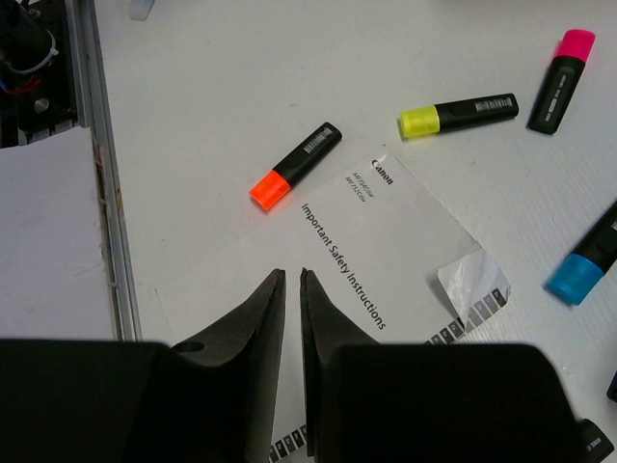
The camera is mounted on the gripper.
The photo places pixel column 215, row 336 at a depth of 83 millimeters.
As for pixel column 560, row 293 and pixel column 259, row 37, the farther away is pixel column 259, row 37.
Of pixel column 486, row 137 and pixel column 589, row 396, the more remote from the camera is pixel column 486, row 137.
